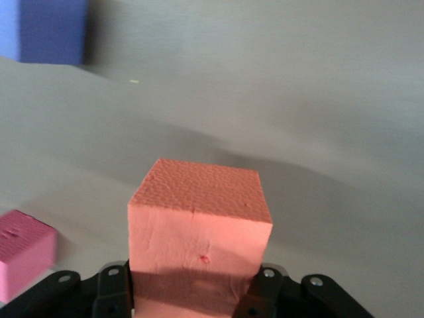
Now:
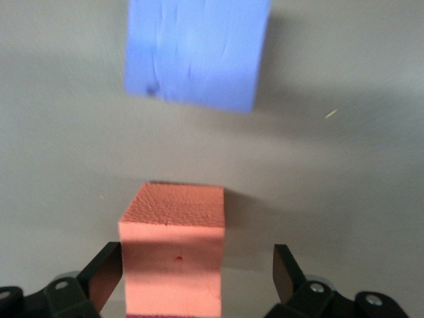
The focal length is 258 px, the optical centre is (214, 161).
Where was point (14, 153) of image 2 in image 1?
out of view
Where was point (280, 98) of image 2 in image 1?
[101, 62]
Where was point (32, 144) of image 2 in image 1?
out of view
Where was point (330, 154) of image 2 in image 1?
[137, 114]
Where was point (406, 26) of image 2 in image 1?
[183, 18]
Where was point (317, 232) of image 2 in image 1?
[133, 177]
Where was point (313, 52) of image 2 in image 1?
[121, 28]
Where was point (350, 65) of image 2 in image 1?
[147, 43]
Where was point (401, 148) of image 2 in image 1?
[187, 118]
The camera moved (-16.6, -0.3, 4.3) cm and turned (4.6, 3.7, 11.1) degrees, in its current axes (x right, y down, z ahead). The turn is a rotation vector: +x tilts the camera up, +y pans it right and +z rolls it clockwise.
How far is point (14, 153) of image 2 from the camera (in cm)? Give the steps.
In image 1: out of view, so can't triangulate
Estimated depth: about 20.9 cm
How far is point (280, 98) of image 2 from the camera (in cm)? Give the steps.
In image 1: (101, 62)
Lens distortion: small
Without the rotation = (101, 62) rotated by (-4.6, -3.7, -11.1) degrees = (68, 107)
Disparity in x = 68 - 280 = -212 px
Pixels from centre = 68 - 214 = -146 px
Depth = (focal length * move right - pixels from centre * move ahead) / disparity = (258 * (-16.6) - (-146) * 4.3) / (-212) = (-4282.8 - (-627.8)) / (-212) = -3655 / (-212) = 17.2 cm
